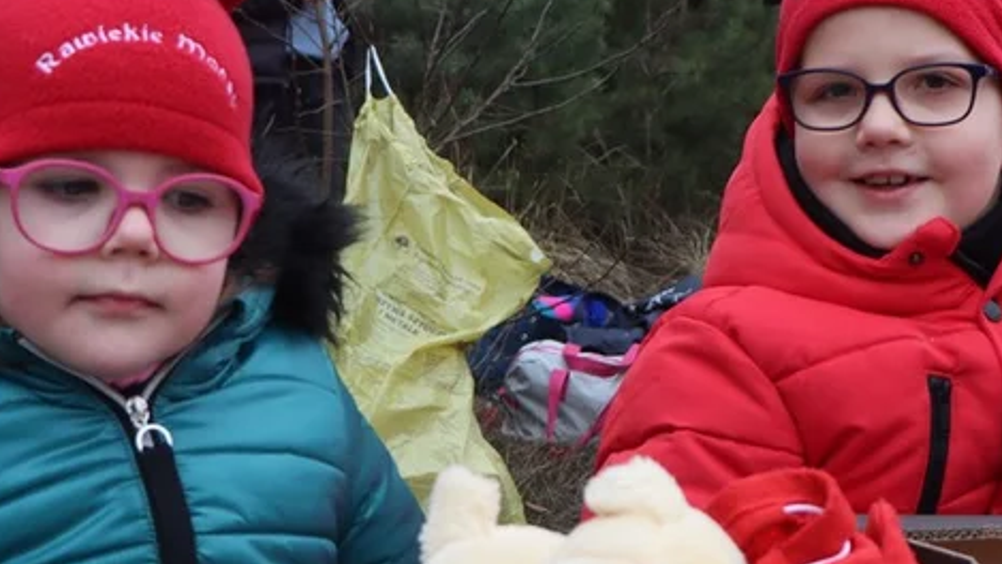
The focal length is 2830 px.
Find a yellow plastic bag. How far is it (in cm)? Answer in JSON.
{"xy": [424, 293], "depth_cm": 320.5}
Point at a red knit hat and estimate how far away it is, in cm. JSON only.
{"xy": [95, 9], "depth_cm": 144.4}
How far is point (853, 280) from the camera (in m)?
1.75
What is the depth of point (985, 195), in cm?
176.5
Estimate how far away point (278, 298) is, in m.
1.64
